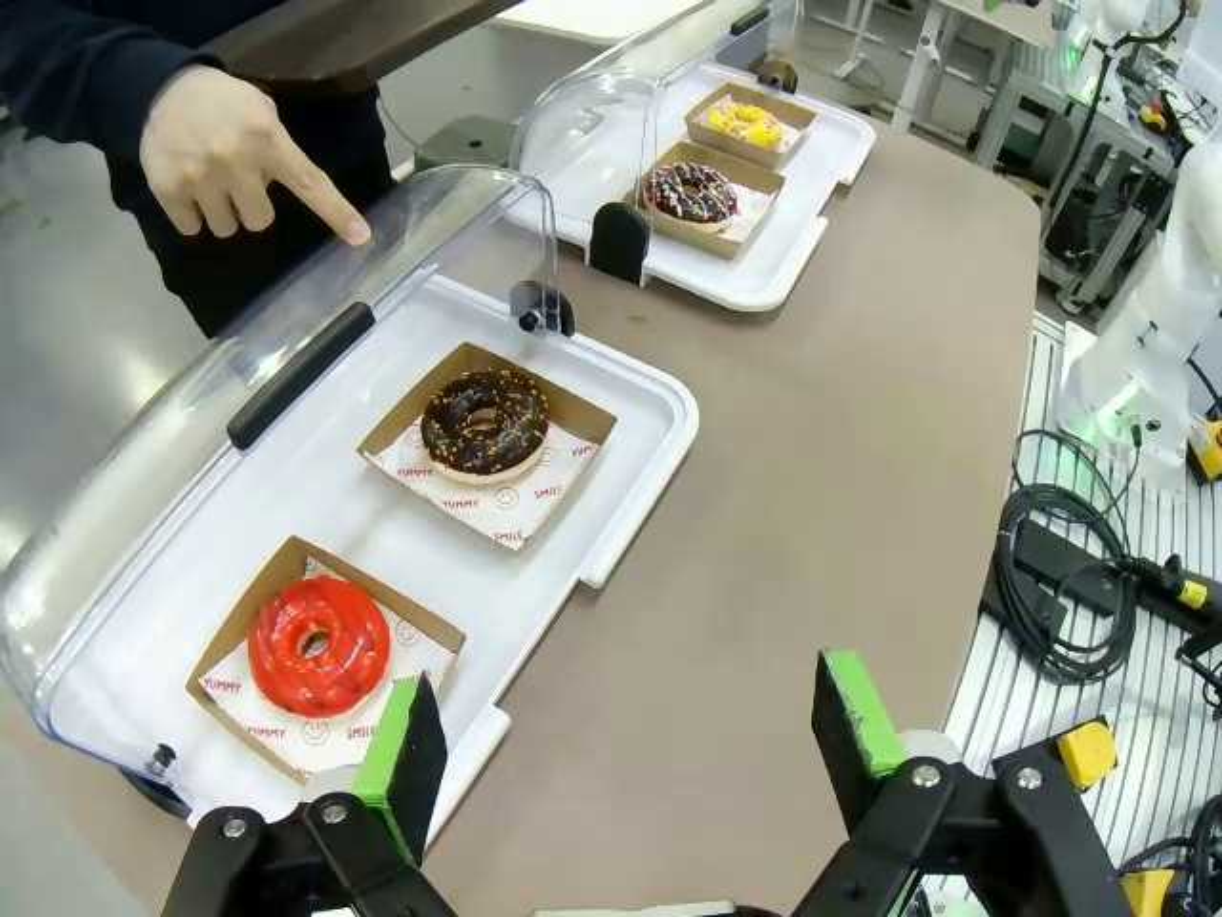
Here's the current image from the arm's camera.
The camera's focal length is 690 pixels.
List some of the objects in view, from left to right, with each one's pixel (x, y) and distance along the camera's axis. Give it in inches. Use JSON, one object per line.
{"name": "white tray with clear lid", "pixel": [109, 612], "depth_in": 9.5}
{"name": "brown cardboard tray", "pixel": [285, 568], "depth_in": 16.6}
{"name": "red glazed donut", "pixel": [321, 644], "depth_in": 15.6}
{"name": "chocolate donut with sprinkles", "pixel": [484, 426], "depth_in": 19.2}
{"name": "brown cardboard tray", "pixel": [577, 417], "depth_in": 20.2}
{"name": "chocolate donut with sprinkles", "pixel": [701, 195], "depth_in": 25.4}
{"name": "brown cardboard tray", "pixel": [747, 174], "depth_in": 27.6}
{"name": "yellow donut", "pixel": [749, 123], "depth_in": 29.3}
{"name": "brown cardboard tray", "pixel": [791, 113], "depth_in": 31.6}
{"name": "white tray with clear lid", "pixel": [797, 249], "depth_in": 24.8}

